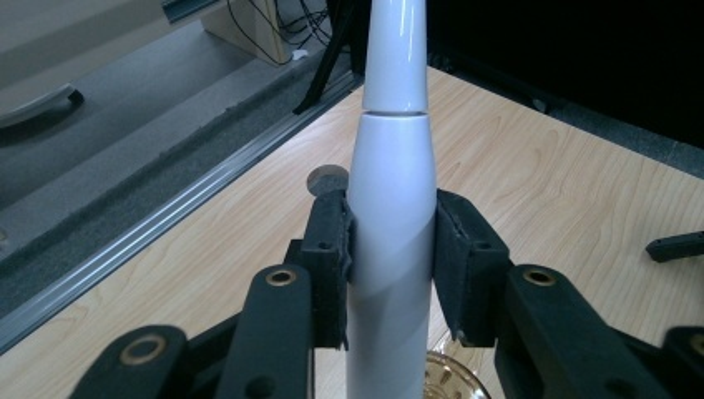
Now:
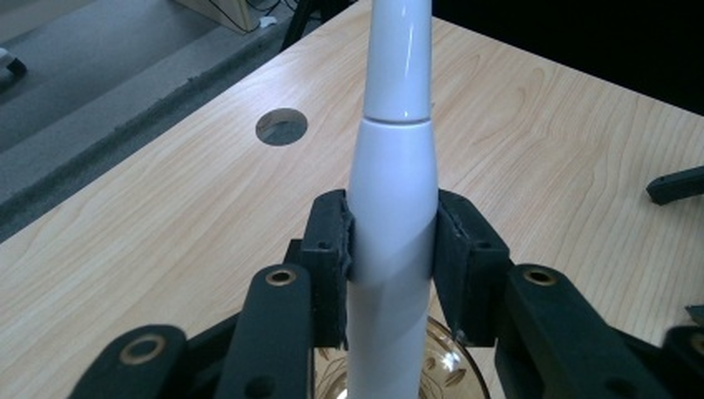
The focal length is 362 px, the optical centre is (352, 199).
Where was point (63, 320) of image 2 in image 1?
hidden
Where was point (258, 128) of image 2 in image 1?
[308, 182]
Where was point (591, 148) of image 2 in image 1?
[599, 208]
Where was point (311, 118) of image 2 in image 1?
[353, 174]
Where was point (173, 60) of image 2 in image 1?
[213, 91]
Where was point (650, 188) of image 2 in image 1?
[649, 248]
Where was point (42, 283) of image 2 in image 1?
[140, 312]
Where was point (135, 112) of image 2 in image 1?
[177, 139]
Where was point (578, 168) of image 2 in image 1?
[586, 226]
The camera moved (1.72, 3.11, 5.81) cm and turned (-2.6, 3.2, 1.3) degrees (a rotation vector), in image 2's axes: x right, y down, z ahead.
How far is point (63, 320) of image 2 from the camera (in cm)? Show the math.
In image 1: hidden, so can't triangulate
Depth by eye ≈ 24.4 cm
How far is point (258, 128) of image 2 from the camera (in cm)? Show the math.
In image 1: (308, 182)
Lens distortion: small
Without the rotation = (308, 182) rotated by (2.6, -3.2, -1.3) degrees = (287, 167)
Disparity in y = 167 - 128 = 39 px
Pixels from centre = 167 - 199 = -32 px
Depth = (focal length · move down - pixels from centre · move ahead) / disparity = (362 · 3.11 - (-32) · 5.81) / 39 = (1125.82 - (-185.92)) / 39 = 1311.74 / 39 = 33.6 cm
